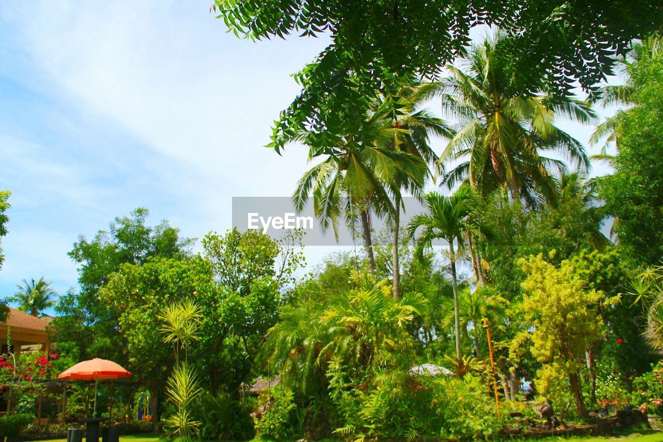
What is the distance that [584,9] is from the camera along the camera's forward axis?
253 cm

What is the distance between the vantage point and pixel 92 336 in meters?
21.9

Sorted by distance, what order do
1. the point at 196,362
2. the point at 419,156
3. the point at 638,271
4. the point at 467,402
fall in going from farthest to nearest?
the point at 419,156
the point at 196,362
the point at 638,271
the point at 467,402

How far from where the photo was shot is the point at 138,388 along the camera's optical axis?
65.7ft

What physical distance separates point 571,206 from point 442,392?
10346mm

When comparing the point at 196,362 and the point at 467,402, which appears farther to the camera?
the point at 196,362

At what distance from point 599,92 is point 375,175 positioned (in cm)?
1721

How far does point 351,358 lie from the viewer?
1193 cm

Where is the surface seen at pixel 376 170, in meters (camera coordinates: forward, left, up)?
(18.59, -1.76, 1.97)

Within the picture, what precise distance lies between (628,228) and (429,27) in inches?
531

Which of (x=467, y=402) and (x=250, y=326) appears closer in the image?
(x=467, y=402)

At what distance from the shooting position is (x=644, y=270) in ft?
42.1

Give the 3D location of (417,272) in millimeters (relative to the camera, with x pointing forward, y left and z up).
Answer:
(26531, -4779, -2870)

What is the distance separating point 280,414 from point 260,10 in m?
12.1

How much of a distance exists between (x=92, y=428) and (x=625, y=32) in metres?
12.6

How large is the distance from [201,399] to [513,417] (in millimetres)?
8999

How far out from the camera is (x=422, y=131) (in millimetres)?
22484

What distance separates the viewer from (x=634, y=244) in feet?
44.5

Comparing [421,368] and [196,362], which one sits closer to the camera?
[421,368]

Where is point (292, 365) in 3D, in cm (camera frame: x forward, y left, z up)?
(1278, 104, -384)

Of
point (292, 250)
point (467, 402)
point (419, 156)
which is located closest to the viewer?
point (467, 402)

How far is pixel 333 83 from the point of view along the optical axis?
100 inches

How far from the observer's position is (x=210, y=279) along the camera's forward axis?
53.1 feet
